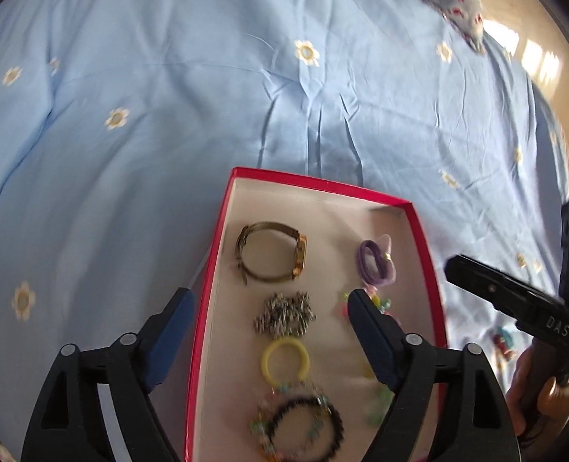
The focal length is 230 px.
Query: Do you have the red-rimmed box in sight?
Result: yes
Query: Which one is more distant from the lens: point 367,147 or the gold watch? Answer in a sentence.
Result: Seen from the camera, of point 367,147 and the gold watch the further one is point 367,147.
